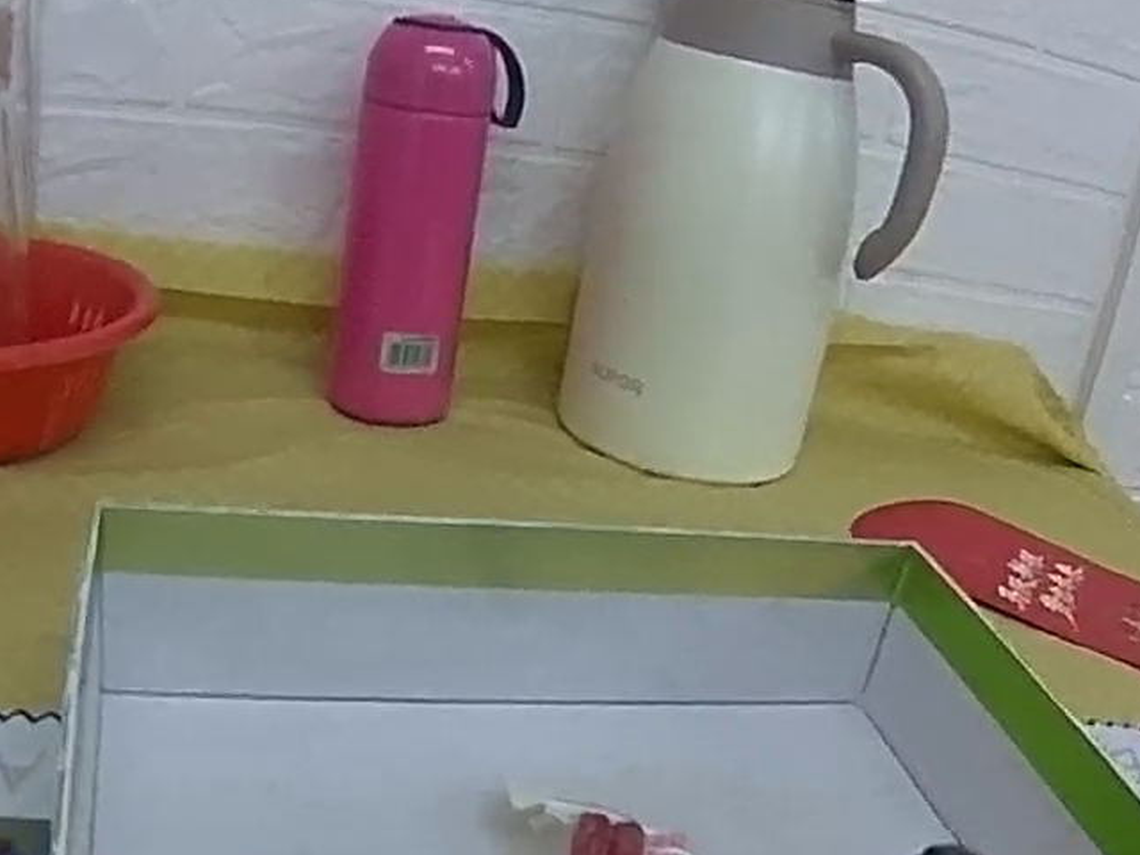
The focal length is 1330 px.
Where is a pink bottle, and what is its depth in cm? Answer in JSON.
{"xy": [433, 66], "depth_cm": 59.4}
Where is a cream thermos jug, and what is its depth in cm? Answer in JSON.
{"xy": [720, 212], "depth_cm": 60.9}
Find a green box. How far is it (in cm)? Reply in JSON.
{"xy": [314, 718], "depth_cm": 42.2}
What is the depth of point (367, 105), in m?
0.61
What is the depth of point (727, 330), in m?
0.63
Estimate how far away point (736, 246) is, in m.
0.61
